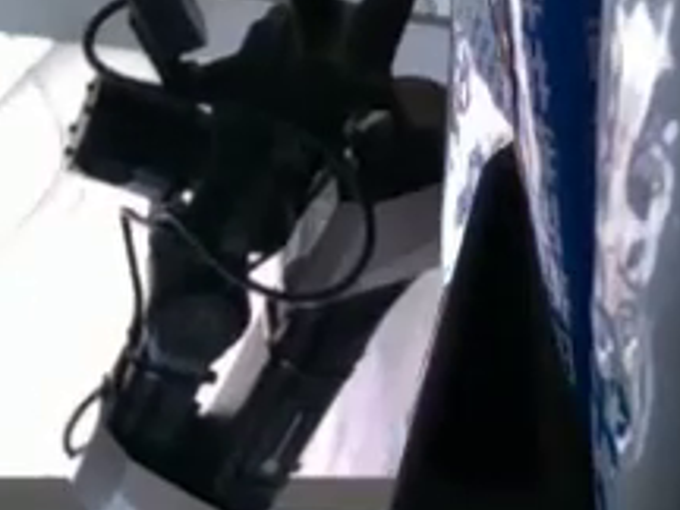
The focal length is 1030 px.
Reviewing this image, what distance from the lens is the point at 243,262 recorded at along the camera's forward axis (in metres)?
0.616

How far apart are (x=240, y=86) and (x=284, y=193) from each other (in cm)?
6.4

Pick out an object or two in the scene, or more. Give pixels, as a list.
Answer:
- packet (631, 140)

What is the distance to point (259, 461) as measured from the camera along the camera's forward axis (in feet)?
2.324

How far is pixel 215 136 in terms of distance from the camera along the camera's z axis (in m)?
0.575

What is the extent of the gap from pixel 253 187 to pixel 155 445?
208 millimetres

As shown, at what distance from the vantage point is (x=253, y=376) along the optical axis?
0.677 m

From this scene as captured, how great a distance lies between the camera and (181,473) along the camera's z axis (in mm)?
709

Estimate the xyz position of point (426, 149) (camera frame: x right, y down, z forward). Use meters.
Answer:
(0.051, -0.060, 0.584)

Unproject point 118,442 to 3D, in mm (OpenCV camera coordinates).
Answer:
(-140, 121, 696)

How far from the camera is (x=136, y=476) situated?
69.7cm

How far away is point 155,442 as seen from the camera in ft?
2.285

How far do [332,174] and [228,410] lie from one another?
19.1cm

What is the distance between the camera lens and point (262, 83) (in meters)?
0.571
